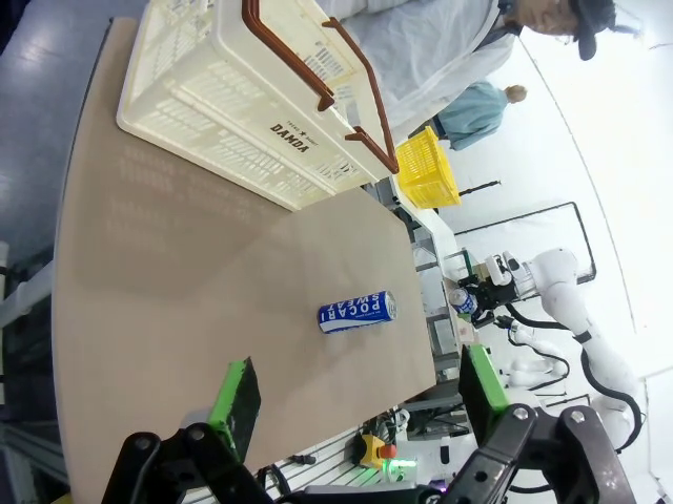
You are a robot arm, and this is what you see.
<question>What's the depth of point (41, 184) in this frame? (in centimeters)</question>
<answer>The range from the camera to point (41, 184) is 106.0 centimeters.</answer>
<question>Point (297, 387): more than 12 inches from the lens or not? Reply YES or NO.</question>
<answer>YES</answer>
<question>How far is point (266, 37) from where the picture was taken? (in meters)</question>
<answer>In this image, the depth of point (266, 37) is roughly 0.300 meters.</answer>
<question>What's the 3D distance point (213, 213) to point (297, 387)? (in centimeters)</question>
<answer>From point (213, 213) to point (297, 387) it is 28.6 centimeters.</answer>
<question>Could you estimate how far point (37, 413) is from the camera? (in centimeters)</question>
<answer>The camera is separated from point (37, 413) by 83.3 centimeters.</answer>
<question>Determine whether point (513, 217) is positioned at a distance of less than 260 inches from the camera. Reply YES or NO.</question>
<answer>YES</answer>
